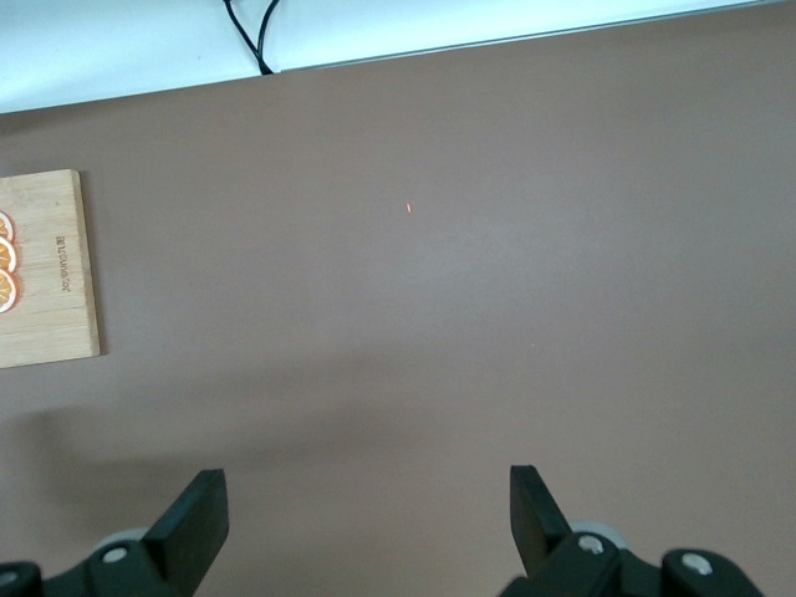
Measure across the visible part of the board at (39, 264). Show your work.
Physical span: about 23.4 cm
Opposite edges: (30, 174), (50, 361)
Span in pixels = sqrt((50 - 30)^2 + (361 - 174)^2) = 188 px
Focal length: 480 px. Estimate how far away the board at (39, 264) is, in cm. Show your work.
Distance = focal length * physical span / span in pixels = 480 * 23.4 / 188 = 59.7 cm
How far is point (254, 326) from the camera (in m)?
0.603
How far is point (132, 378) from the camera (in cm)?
60.6
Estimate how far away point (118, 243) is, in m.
0.607
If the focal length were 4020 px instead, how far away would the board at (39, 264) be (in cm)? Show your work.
Distance = focal length * physical span / span in pixels = 4020 * 23.4 / 188 = 500.4 cm
